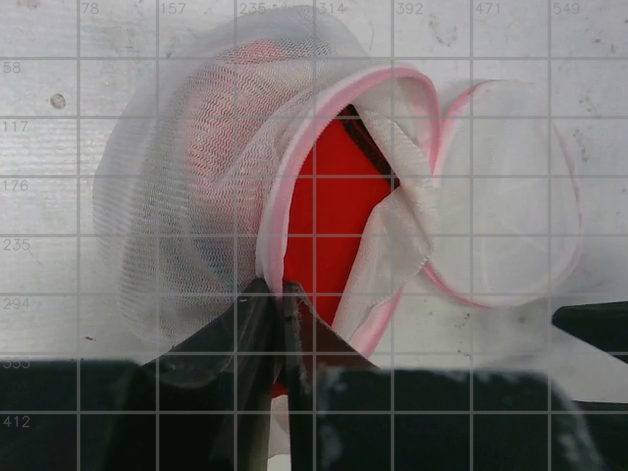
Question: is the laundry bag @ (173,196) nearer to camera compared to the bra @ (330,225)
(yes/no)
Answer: yes

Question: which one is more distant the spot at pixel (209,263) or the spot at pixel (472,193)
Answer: the spot at pixel (472,193)

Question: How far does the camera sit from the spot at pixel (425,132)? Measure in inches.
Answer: 8.4 inches

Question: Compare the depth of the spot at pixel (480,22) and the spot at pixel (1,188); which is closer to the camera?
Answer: the spot at pixel (1,188)

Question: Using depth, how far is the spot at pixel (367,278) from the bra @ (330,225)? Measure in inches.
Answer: 1.2 inches

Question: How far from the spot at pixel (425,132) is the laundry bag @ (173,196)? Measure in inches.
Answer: 5.2 inches

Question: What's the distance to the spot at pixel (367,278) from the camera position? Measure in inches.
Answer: 7.8 inches

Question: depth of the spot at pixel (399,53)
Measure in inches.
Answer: 10.8 inches

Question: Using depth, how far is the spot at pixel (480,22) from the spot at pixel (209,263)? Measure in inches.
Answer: 10.6 inches

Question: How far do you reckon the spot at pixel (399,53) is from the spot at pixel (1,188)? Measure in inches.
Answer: 9.4 inches

